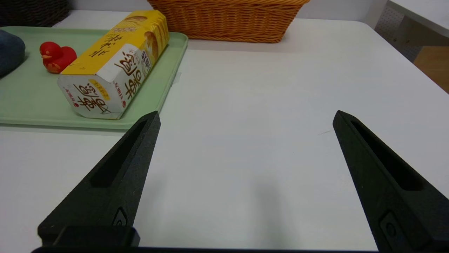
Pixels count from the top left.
Give your best guess for how wide the yellow carton is.
Approx. 7.5 centimeters

